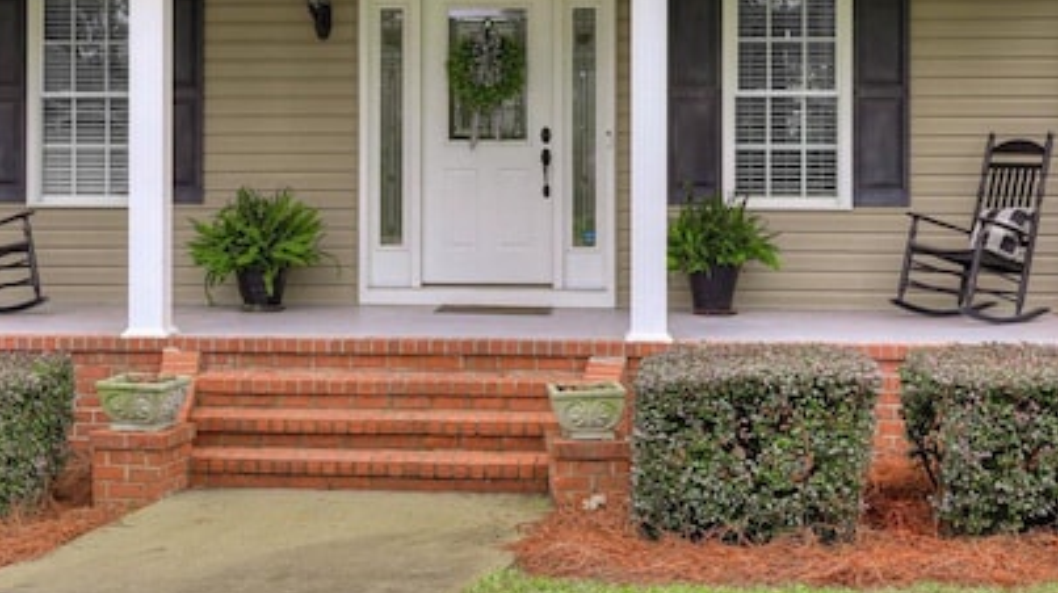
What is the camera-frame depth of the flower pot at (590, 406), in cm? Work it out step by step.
Edges: (551, 408), (625, 408)
Real size across the line of sight ≈ 30.4 cm
Apparent size = 625 - 551 = 74 px
Focal length ≈ 1350 px
Distance = focal length × real size / apparent size = 1350 × 30.4 / 74 = 554.6 cm
